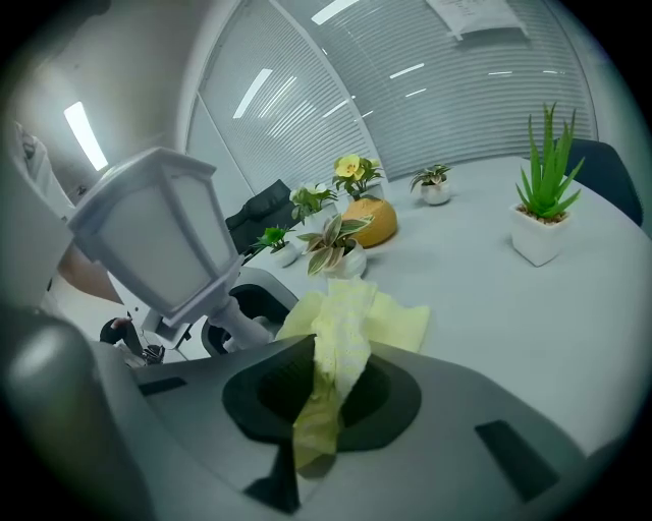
- how far past the spot at pixel (x=438, y=299) is the spot at pixel (x=266, y=287), depth-wise
In inches, please.
- 1.3 in
- Is the spot at pixel (x=459, y=216) nearer to the camera than the spot at pixel (x=335, y=139), or the other way round?
- the spot at pixel (x=459, y=216)
- How far is the spot at pixel (x=283, y=185) from where the picture was taken? In inches, please.
- 35.2 in
